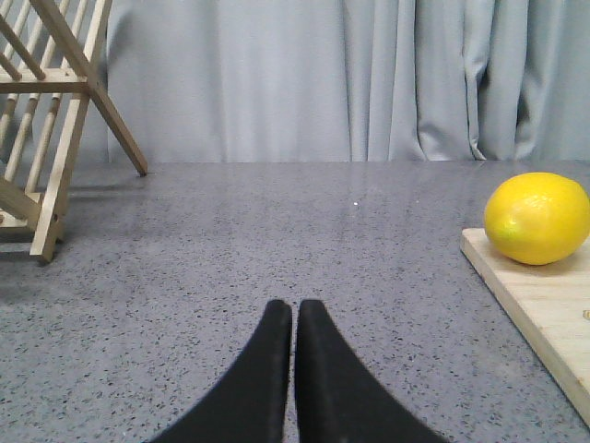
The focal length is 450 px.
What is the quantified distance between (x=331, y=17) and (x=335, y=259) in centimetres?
39.9

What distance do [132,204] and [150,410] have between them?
0.332m

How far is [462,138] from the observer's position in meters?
0.696

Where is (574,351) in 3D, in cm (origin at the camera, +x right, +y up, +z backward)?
(14.6, -7.7, -23.9)

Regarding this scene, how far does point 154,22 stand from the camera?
0.632 meters

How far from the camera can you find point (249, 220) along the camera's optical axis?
0.473 meters

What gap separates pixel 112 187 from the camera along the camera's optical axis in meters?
0.584

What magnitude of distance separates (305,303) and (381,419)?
1.78 inches

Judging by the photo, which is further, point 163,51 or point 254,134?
point 254,134

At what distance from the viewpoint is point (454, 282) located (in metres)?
0.345

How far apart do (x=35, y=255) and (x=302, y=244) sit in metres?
0.221

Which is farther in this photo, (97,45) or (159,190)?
(159,190)

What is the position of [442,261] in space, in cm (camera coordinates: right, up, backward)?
(12.2, -4.9, -37.9)

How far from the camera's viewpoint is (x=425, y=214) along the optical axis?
0.484m

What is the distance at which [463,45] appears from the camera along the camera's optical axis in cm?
64.0

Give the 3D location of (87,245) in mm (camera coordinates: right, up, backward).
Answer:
(-190, -38, -416)

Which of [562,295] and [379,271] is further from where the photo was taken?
[379,271]

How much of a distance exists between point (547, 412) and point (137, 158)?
0.526 meters

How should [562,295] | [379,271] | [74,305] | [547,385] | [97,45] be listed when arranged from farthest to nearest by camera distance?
[97,45] → [379,271] → [74,305] → [562,295] → [547,385]

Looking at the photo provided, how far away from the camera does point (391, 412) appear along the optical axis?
65 mm

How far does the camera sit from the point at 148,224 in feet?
1.523

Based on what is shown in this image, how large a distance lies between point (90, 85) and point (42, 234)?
0.522 ft

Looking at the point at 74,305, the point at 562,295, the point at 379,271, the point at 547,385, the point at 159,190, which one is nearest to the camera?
the point at 547,385
